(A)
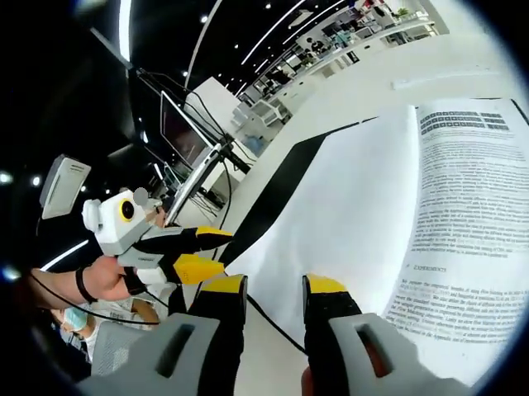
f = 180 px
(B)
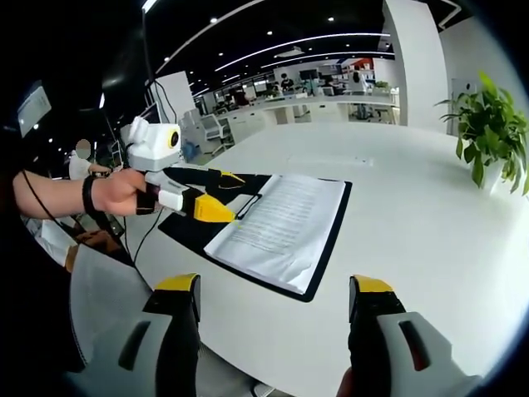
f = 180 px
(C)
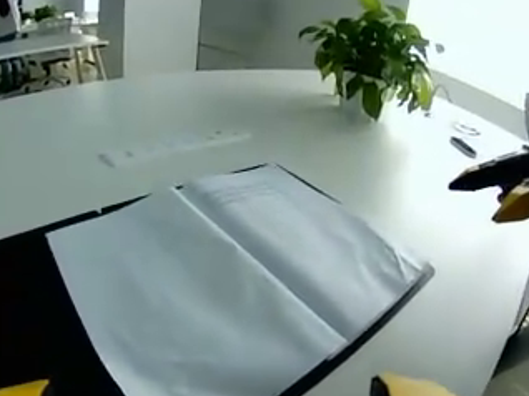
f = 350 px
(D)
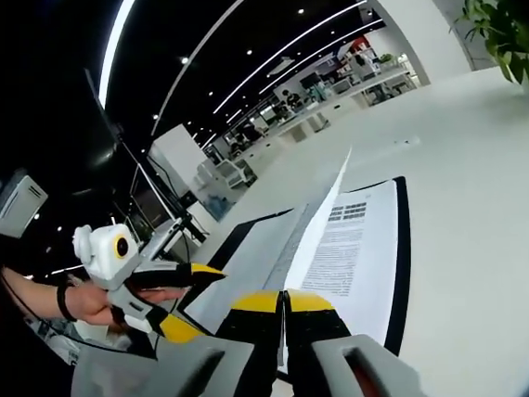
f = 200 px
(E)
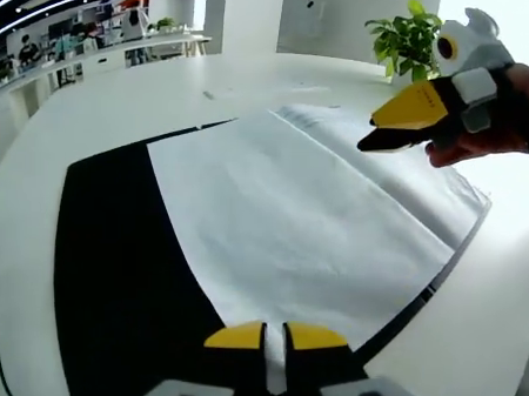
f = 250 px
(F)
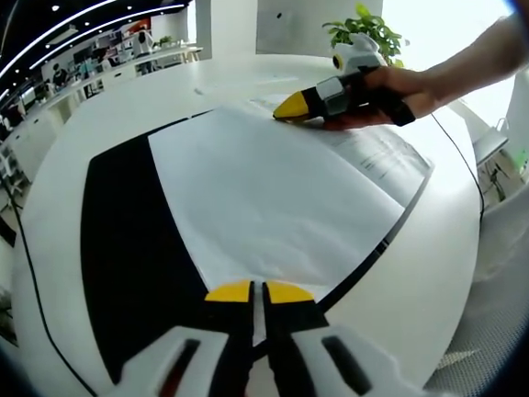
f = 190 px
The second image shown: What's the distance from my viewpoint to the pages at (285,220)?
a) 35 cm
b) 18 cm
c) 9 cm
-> a) 35 cm
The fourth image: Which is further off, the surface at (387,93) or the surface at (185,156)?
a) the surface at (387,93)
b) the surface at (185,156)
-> b) the surface at (185,156)
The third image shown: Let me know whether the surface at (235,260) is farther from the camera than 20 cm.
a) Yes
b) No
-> a) Yes
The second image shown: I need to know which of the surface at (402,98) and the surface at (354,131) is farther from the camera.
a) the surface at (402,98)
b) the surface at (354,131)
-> a) the surface at (402,98)
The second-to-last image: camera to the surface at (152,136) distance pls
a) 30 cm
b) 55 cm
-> a) 30 cm
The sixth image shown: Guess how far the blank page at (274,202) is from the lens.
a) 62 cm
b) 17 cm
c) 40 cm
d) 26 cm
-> b) 17 cm
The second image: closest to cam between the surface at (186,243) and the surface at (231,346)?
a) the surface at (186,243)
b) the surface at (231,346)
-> b) the surface at (231,346)
